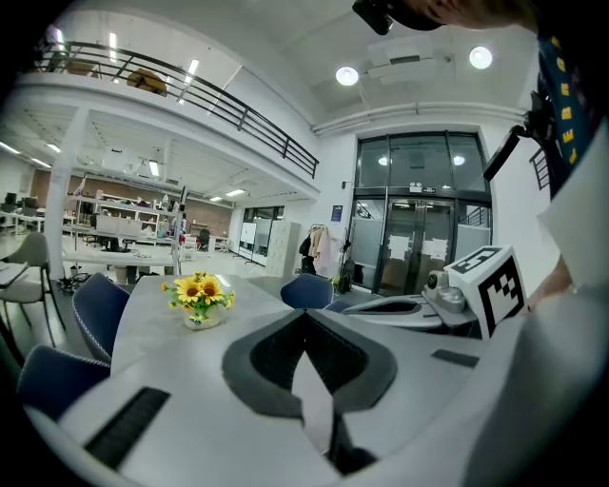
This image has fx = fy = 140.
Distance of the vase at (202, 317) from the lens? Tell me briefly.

Looks like 0.34 metres.

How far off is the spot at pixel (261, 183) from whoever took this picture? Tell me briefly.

Around 4.16 metres.

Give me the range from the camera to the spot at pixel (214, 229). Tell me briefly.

The depth is 6.39 metres.

